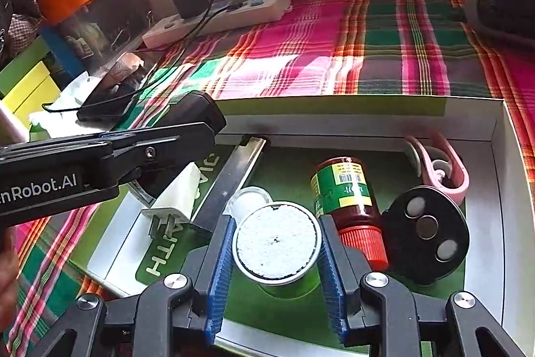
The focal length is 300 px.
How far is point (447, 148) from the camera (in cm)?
14.4
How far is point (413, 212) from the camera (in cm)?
12.6
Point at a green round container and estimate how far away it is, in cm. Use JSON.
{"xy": [277, 244], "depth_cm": 10.7}
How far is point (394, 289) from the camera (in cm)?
7.3
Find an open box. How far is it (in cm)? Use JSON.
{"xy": [495, 164], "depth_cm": 14.2}
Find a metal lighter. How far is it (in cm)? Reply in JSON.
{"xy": [232, 183], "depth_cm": 18.6}
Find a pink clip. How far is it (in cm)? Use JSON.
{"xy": [432, 175], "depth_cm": 13.6}
